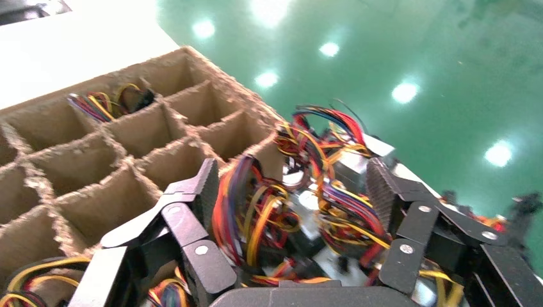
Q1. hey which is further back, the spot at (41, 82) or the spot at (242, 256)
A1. the spot at (41, 82)

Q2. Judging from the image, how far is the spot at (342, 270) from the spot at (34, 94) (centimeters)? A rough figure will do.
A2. 87 cm

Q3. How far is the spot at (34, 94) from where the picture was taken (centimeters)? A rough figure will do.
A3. 73 cm

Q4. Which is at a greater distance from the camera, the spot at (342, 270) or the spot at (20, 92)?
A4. the spot at (20, 92)

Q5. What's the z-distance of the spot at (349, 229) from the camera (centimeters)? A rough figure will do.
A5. 29 cm

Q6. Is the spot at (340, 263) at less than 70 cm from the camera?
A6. yes

